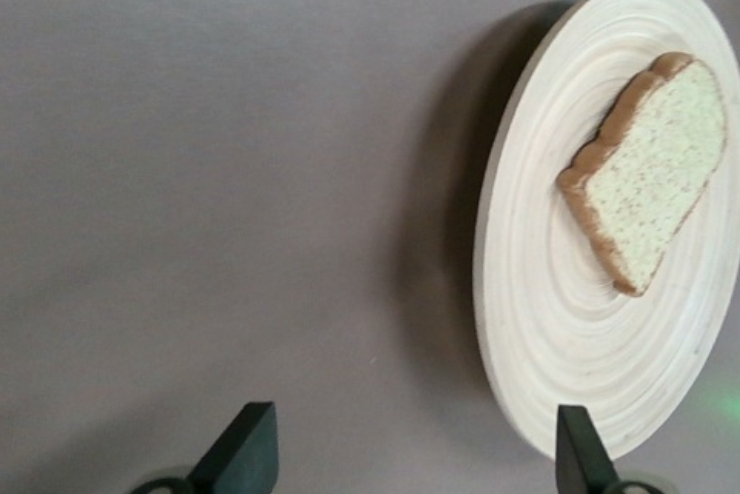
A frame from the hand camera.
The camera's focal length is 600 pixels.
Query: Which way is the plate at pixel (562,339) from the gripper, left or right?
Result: Going by the photo, right.
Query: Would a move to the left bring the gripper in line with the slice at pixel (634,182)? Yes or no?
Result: No.
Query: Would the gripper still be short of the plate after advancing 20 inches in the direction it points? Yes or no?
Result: No.
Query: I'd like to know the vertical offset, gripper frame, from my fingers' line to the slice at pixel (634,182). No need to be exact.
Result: That's 3 inches up, gripper frame.
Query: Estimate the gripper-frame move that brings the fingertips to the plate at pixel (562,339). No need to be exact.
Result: Shift 3 inches right, 1 inch down and 8 inches forward.
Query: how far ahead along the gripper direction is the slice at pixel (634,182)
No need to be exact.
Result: I'd say 8 inches.
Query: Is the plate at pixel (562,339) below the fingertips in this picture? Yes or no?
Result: No.
